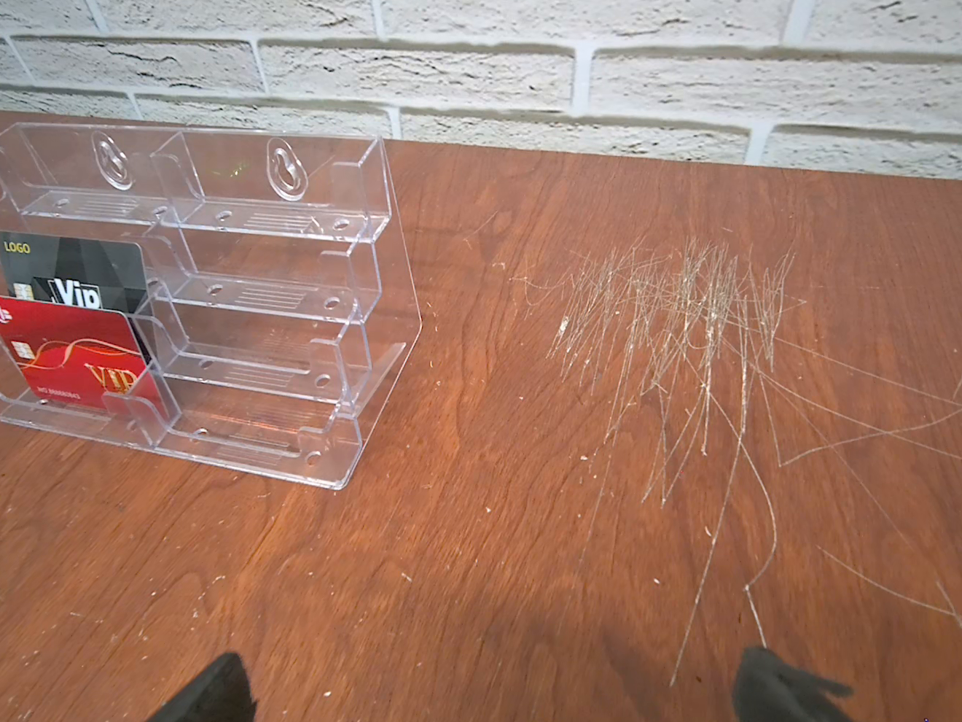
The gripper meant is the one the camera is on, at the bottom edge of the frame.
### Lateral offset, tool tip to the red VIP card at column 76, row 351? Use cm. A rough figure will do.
It comes to 20 cm left.

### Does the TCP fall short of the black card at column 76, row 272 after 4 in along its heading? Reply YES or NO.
YES

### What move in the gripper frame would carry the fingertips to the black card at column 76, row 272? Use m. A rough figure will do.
Go 0.19 m left, 0.04 m up and 0.15 m forward.

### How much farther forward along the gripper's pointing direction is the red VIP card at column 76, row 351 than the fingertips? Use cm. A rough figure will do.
Estimated 15 cm.

